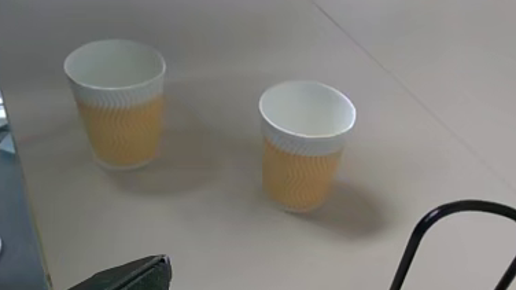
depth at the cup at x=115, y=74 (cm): 42.7
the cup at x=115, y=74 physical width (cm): 6.1
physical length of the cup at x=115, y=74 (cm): 10.0
